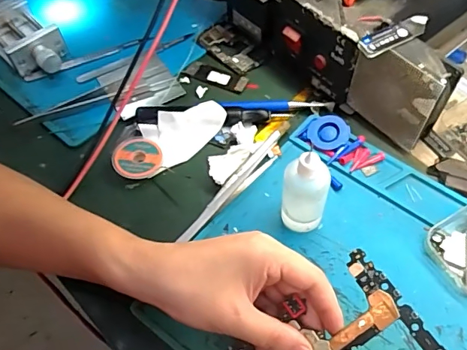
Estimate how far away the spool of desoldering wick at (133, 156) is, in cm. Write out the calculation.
Opposite edges: (111, 158), (162, 158)
Real size ≈ 4.7 cm
Size in the image = 162 - 111 = 51 px
Focal length ≈ 450 px
Distance = focal length × real size / size in the image = 450 × 4.7 / 51 = 41.5 cm
